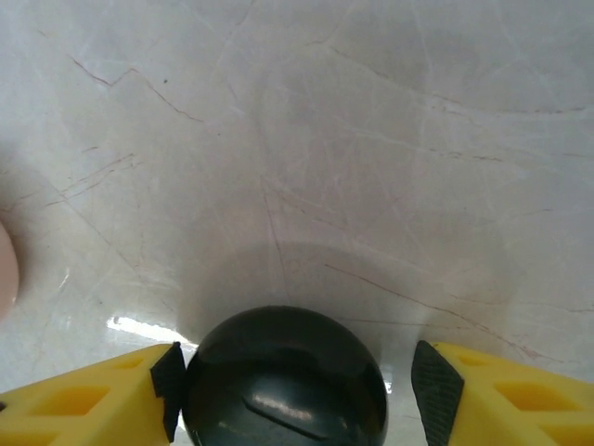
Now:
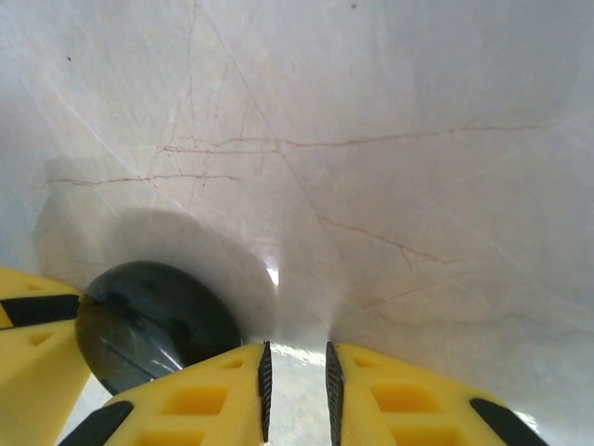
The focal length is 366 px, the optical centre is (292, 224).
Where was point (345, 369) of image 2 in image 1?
on the gripper
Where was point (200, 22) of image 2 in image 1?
[41, 359]
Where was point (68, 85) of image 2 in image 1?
out of view
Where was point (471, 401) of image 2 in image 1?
on the gripper
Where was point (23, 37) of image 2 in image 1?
out of view
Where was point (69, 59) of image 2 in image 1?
out of view
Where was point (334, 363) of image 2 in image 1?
on the gripper
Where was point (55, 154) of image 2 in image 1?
out of view
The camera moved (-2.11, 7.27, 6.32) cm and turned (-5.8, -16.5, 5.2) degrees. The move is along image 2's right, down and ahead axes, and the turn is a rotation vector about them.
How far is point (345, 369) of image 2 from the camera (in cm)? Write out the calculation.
Same point in image 1: it moves with the camera, so can't triangulate
Depth ≈ 7.4 cm
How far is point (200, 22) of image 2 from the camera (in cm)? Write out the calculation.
Same point in image 1: (41, 359)
Lens distortion: small
Without the rotation = (41, 359) rotated by (5.8, 16.5, -5.2) degrees = (187, 318)
Disparity in y = 318 - 22 = 296 px
Pixels from centre = 318 - 224 = 94 px
Depth = (focal length · move down - pixels from centre · move ahead) / disparity = (366 · 7.27 - 94 · 6.32) / 296 = (2660.82 - 594.08) / 296 = 2066.74 / 296 = 7.0 cm
